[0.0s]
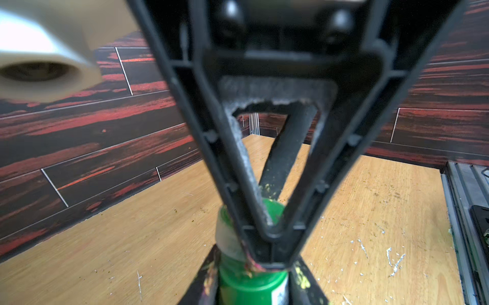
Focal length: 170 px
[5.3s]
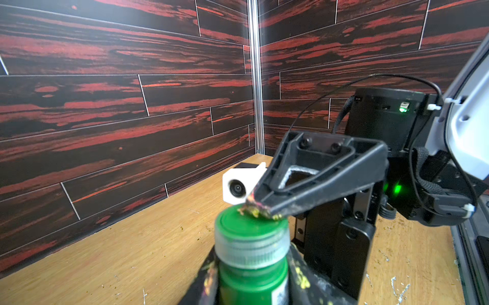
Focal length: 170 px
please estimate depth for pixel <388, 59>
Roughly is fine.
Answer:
51 centimetres
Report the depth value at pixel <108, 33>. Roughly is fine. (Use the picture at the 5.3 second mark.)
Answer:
41 centimetres
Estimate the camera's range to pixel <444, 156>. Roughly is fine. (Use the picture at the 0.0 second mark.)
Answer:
50 centimetres
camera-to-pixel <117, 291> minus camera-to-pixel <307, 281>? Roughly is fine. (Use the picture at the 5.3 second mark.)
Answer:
25 centimetres
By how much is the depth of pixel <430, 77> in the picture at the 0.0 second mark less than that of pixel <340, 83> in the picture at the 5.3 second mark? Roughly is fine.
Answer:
16 centimetres
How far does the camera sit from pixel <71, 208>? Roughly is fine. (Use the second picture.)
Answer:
43 centimetres
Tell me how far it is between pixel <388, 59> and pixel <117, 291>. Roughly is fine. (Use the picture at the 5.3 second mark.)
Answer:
85 centimetres
